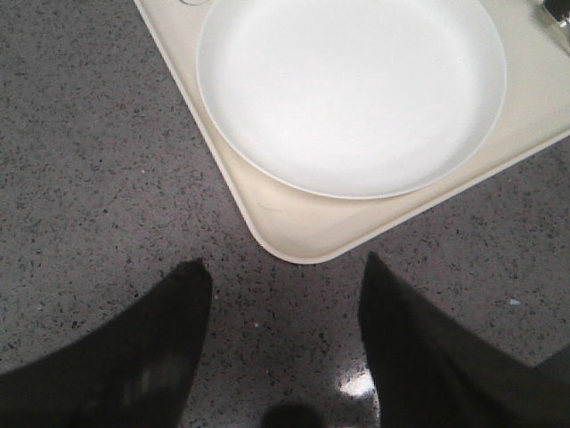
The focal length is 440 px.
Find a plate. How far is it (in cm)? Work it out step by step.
Pixel: (354, 98)
Opposite edges: (202, 99), (503, 99)
Size in the image = 503 − 202 = 301 px
Real size ≈ 17.6 cm
Depth = focal length × real size ÷ size in the image = 440 × 17.6 ÷ 301 = 25.7 cm
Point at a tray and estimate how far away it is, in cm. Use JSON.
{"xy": [304, 227], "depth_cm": 24.5}
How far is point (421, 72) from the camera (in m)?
0.281
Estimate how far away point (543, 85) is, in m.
0.278
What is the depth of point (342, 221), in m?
0.246
